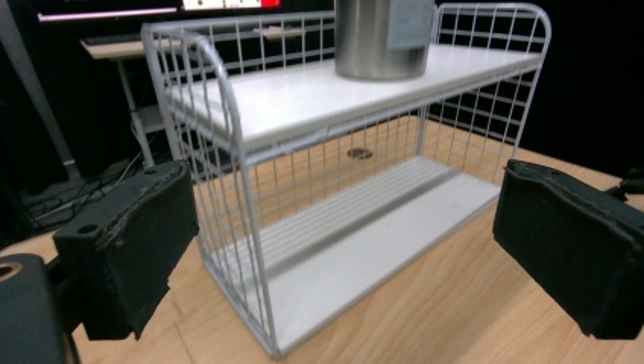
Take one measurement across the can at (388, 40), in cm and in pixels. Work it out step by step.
Physical span ≈ 8.3 cm
Edge pixels: (334, 40), (430, 40)
Span in pixels = 430 - 334 = 96 px
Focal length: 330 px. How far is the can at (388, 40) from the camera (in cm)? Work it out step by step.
Depth = focal length · physical span / span in pixels = 330 · 8.3 / 96 = 28.5 cm
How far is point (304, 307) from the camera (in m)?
0.307
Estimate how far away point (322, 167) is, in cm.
57.2
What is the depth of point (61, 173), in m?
1.855
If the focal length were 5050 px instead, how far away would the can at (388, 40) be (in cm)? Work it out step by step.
Depth = focal length · physical span / span in pixels = 5050 · 8.3 / 96 = 436.6 cm
